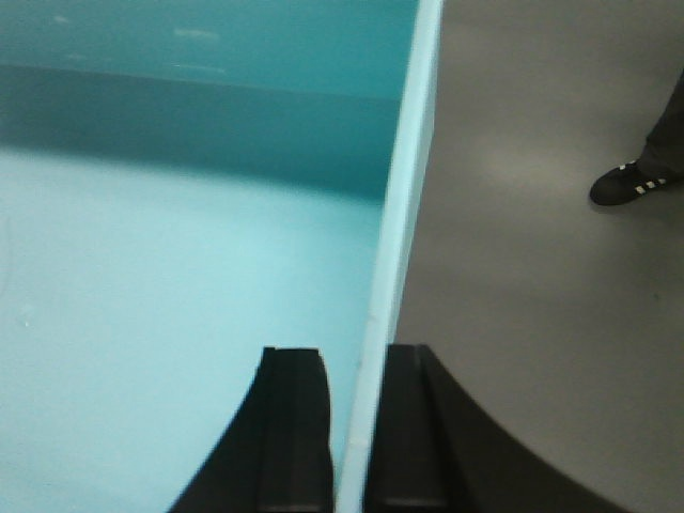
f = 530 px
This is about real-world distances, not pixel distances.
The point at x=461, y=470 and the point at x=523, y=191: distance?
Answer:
~1.36 m
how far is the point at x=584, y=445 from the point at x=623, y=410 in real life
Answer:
~0.12 m
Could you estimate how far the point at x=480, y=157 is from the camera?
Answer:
~1.39 m
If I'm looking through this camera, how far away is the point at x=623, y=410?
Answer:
~1.21 m
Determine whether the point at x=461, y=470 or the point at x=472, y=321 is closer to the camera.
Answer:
the point at x=461, y=470
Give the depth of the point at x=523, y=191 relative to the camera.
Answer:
~1.35 m
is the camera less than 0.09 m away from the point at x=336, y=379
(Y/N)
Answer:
N
